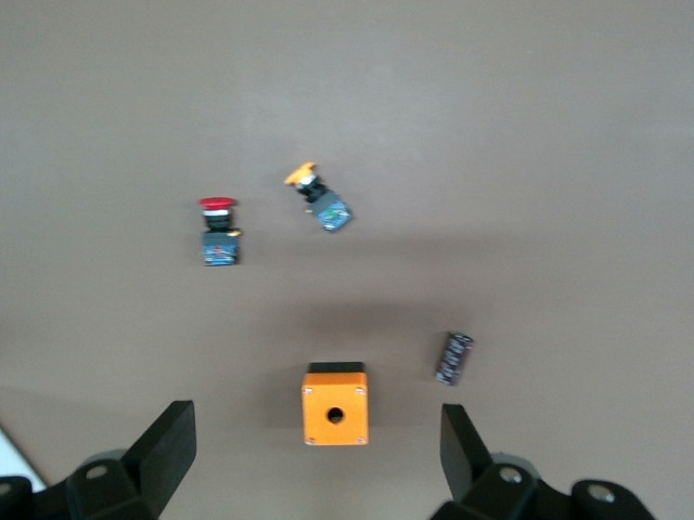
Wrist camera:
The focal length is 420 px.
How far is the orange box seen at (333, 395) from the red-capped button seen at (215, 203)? 26.0 cm
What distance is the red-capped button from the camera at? 47.6 cm
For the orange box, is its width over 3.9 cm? Yes
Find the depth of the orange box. 48.6 cm
